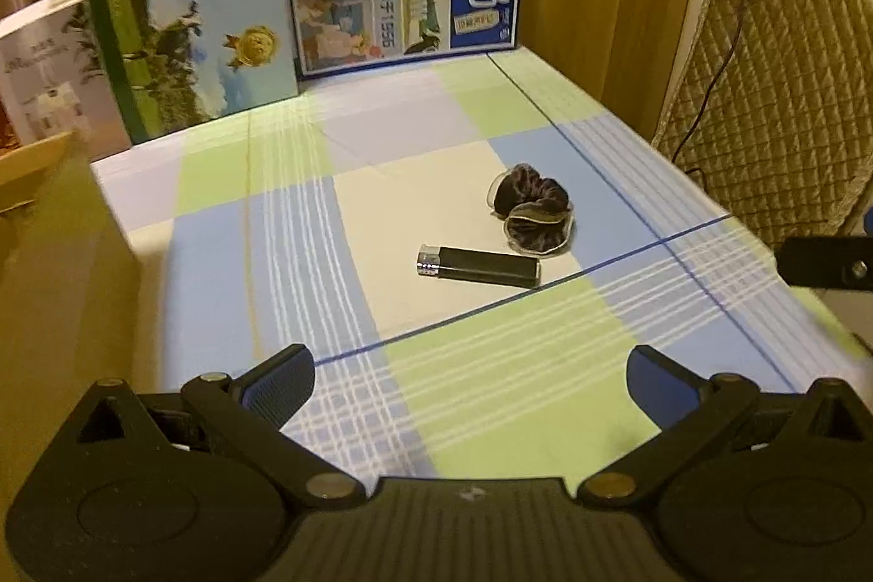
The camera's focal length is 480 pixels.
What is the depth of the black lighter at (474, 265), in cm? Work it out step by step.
Real size ≈ 8.3 cm
Endpoints: (417, 259), (540, 274)
Apparent size = √((540 − 417)² + (274 − 259)²) = 124 px
Distance = focal length × real size / apparent size = 480 × 8.3 / 124 = 32.1 cm
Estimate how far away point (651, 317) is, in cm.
30.1
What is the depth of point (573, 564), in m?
0.045
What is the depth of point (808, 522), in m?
0.042
